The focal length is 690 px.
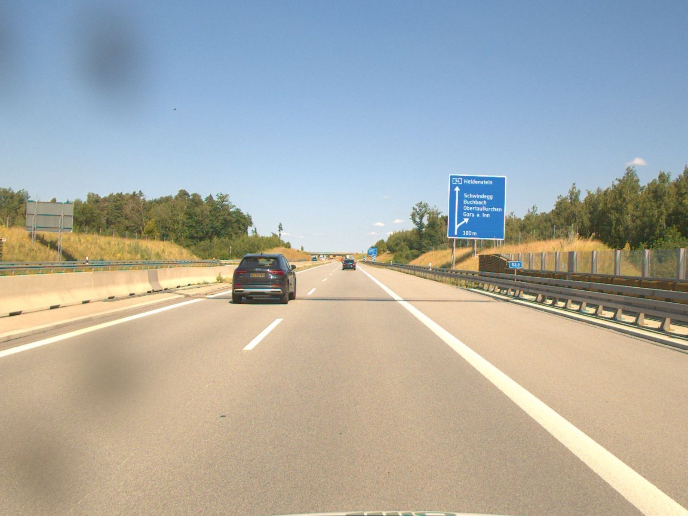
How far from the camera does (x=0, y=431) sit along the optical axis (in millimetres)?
6126

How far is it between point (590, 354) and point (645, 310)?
184 inches

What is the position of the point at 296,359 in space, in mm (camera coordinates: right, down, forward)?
(-709, 1461, 10550)

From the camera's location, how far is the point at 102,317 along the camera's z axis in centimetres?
1706

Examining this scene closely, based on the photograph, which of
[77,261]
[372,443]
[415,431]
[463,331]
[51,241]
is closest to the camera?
[372,443]

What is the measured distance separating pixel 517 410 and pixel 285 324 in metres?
9.47

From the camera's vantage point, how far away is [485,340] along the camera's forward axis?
1311cm

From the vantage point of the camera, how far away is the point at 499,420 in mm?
6578

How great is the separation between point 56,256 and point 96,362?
52.5m

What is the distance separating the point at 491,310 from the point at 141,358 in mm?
12453

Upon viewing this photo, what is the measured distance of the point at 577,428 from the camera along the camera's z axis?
6327 mm

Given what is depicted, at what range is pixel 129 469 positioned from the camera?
5012 mm

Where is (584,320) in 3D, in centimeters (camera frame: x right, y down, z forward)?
(607, 152, 1739)

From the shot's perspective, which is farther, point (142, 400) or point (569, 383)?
point (569, 383)

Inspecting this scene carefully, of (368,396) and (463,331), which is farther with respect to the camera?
(463,331)

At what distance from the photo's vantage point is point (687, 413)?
694 cm

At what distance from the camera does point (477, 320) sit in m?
17.2

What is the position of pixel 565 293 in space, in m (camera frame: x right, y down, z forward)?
(6.73, 1.05, 20.92)

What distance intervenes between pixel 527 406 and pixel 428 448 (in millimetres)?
2081

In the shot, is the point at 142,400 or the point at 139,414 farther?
the point at 142,400

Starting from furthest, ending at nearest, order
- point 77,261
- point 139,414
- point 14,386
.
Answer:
1. point 77,261
2. point 14,386
3. point 139,414

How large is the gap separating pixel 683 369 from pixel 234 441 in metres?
7.01

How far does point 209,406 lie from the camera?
7.16 m
